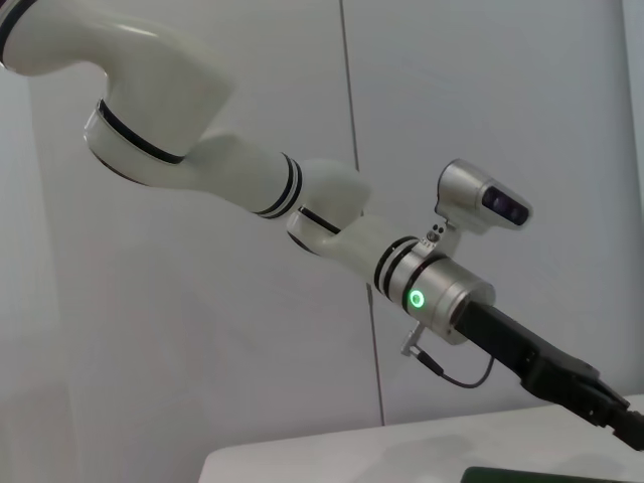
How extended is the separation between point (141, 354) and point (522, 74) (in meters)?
0.57

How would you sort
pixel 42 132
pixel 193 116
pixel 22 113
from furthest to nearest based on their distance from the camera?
pixel 22 113
pixel 42 132
pixel 193 116

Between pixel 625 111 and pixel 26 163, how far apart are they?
3.405 ft

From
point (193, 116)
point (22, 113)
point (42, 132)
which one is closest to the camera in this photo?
point (193, 116)

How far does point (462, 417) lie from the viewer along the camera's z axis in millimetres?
794

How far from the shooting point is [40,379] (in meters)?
1.23

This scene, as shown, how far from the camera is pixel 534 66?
742 millimetres

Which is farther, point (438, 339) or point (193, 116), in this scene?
point (438, 339)

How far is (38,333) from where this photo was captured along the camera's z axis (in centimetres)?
122.0

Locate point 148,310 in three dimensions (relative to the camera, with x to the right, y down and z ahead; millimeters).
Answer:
(-218, 81, 738)

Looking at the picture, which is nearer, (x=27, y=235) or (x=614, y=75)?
(x=614, y=75)

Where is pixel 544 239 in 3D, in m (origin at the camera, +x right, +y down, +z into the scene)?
(0.272, -0.004, 0.771)

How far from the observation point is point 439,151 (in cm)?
74.6

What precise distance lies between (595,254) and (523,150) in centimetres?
16.3

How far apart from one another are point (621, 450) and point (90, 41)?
64.6 centimetres

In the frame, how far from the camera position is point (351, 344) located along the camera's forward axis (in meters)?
0.76

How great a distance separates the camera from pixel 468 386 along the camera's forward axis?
78.2 centimetres

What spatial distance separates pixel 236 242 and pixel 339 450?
275 millimetres

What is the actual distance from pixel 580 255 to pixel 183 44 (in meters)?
0.57

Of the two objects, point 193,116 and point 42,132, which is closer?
point 193,116

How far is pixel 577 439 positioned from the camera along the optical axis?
27.63 inches

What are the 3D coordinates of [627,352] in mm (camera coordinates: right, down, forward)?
(388, 143, 801)

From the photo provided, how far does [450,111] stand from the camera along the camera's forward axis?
29.18 inches
